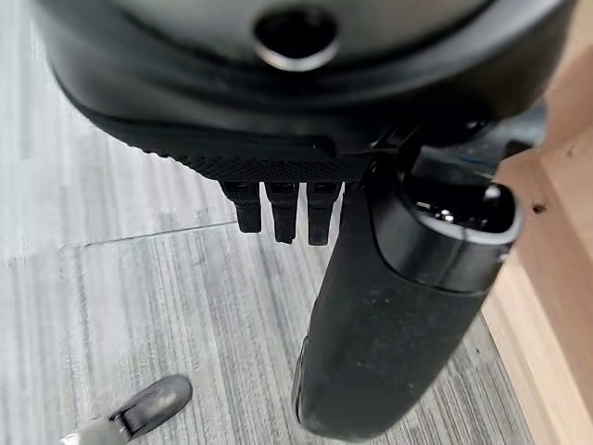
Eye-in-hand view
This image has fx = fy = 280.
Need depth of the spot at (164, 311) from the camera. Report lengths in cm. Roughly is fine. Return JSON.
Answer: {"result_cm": 55}
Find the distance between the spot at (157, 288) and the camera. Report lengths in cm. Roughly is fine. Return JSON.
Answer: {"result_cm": 56}
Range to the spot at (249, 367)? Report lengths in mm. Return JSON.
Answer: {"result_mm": 551}
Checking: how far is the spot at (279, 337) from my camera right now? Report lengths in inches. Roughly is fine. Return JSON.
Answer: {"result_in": 23}
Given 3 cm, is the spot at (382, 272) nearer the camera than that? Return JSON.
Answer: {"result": false}
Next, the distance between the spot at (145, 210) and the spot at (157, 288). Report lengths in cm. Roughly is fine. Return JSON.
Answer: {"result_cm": 17}
